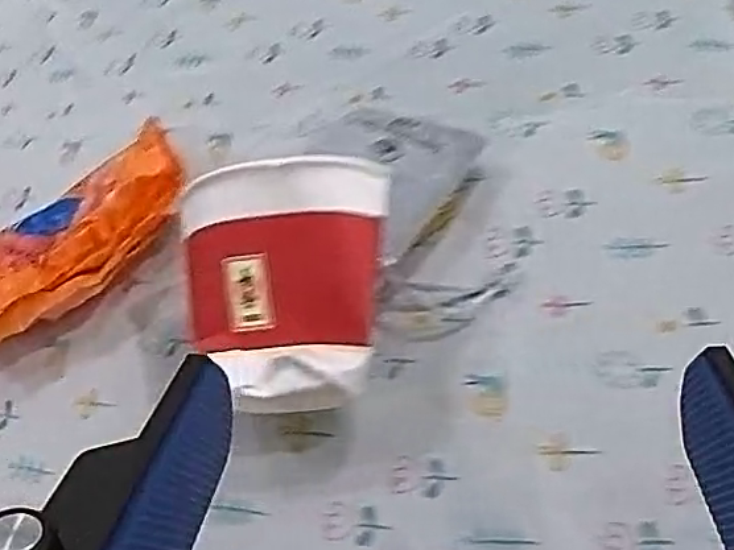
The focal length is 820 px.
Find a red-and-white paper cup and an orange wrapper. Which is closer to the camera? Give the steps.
Red-and-white paper cup: at (279, 238), depth ~ 29.1 cm
Orange wrapper: at (66, 251), depth ~ 34.9 cm
Depths: 29.1 < 34.9
Closer: red-and-white paper cup
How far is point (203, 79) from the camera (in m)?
0.449
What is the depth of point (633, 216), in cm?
34.0
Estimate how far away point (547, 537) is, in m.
0.254
